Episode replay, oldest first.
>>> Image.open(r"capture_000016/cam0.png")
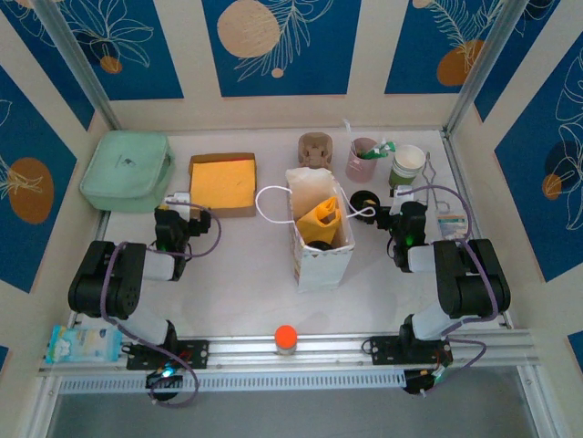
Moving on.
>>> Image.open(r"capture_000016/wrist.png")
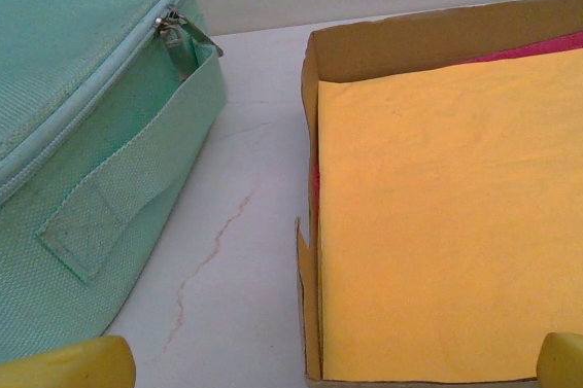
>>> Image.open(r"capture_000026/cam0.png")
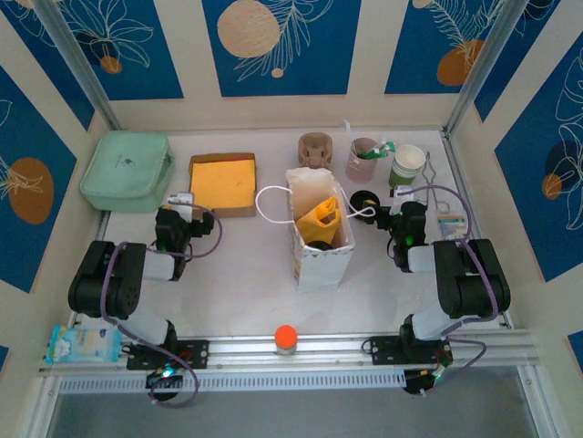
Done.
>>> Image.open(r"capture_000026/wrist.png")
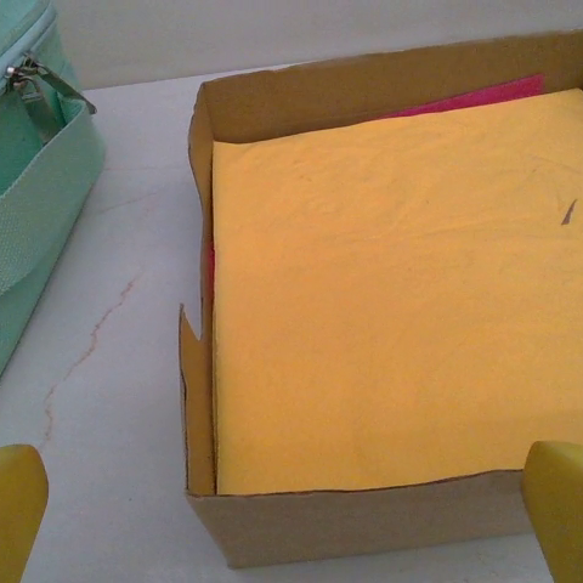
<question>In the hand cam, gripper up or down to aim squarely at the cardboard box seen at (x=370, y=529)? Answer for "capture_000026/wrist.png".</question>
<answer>Down</answer>
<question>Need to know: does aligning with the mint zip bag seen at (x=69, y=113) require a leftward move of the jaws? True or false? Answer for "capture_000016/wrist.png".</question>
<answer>True</answer>
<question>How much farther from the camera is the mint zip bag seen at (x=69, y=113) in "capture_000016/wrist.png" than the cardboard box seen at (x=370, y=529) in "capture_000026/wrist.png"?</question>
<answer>0.035 m</answer>
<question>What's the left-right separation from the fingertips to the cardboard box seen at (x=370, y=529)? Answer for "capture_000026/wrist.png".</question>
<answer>Right: 0.023 m</answer>
